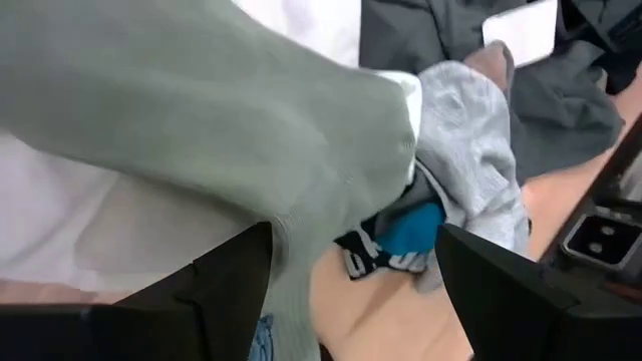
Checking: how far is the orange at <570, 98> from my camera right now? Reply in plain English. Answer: I don't see an orange.
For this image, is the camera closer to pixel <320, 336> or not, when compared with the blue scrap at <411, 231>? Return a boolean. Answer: False
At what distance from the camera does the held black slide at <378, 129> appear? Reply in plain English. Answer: I can't tell, because I don't see any held black slide.
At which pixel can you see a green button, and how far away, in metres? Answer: I can't spot any green button.
